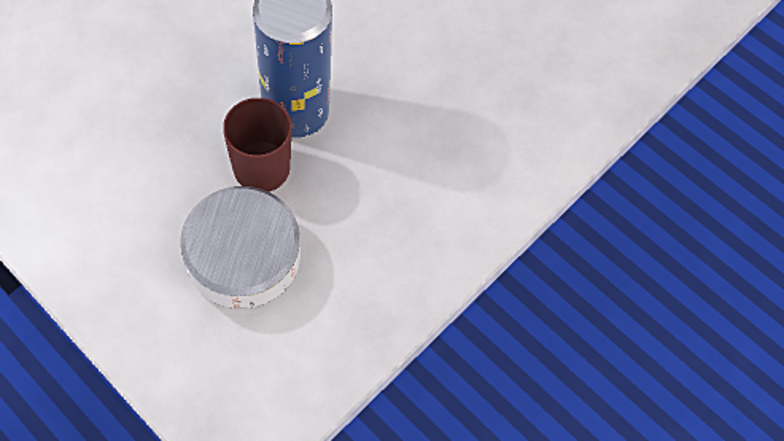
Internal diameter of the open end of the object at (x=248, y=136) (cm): 4.6
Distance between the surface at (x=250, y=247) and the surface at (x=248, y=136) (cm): 10.3
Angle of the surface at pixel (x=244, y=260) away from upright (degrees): 90
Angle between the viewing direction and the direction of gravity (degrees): 25
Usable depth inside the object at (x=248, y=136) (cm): 5.8
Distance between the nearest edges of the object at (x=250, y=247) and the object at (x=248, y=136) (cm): 0.9
